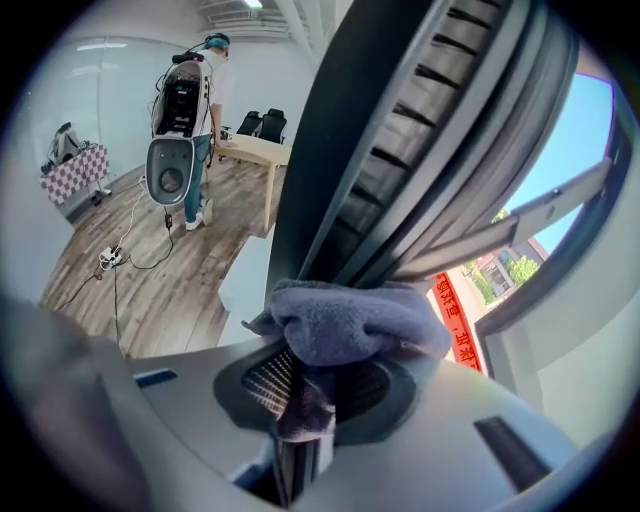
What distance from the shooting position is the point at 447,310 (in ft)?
9.066

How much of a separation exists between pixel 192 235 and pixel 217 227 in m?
0.271

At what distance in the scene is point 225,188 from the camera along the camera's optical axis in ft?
6.228

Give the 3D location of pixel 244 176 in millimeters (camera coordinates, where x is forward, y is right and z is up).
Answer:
(2314, -1363, 1422)

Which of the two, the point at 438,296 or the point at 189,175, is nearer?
the point at 189,175

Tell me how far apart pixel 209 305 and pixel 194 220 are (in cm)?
88.9

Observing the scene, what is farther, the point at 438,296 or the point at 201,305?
the point at 438,296

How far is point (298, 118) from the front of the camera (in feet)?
8.027

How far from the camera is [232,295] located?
78.2cm

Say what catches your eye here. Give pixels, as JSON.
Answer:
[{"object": "grey-blue cloth", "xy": [350, 321]}]

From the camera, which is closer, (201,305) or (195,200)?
(201,305)

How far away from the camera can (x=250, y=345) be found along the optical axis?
0.071m

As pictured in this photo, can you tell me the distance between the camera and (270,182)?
45.98 inches

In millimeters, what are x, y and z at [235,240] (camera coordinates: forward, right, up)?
(1382, -859, 165)

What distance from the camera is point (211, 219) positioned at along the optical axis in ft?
4.634

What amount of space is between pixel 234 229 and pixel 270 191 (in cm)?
60.4

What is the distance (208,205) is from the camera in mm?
1270

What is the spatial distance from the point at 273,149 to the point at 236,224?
87.2 cm
